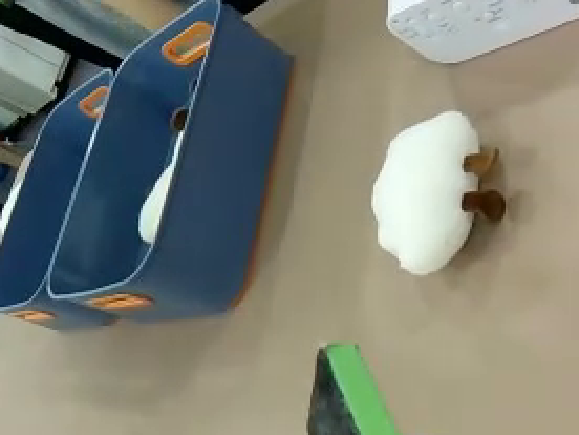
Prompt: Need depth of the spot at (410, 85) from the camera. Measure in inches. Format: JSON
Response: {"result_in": 21.6}

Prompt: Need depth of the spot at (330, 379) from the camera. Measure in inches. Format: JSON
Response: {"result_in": 5.2}

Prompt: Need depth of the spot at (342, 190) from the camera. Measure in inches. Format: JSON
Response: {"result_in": 22.2}

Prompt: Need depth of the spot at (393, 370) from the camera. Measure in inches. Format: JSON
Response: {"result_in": 18.1}

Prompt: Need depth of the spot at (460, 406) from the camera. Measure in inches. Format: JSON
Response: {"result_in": 16.1}

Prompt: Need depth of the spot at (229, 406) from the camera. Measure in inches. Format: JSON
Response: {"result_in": 22.3}

